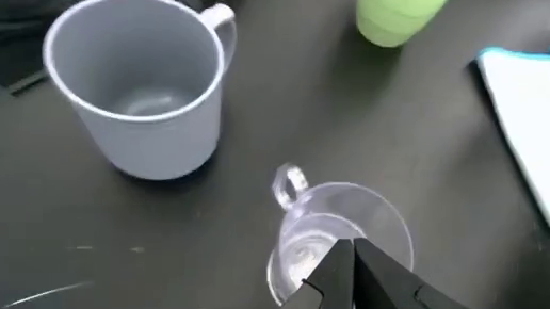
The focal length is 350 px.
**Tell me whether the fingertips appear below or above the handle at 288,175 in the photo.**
Below

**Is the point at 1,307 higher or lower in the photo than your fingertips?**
Lower

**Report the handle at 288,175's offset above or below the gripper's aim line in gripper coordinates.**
Down: 3.6 cm

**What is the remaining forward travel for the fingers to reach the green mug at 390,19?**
26.9 cm

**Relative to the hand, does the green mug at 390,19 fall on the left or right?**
Right

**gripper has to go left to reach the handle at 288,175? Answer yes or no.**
Yes

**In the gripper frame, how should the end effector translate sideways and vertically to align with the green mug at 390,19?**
Right: 5.7 cm, up: 9.3 cm

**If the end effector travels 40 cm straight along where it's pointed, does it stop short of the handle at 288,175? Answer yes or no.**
No

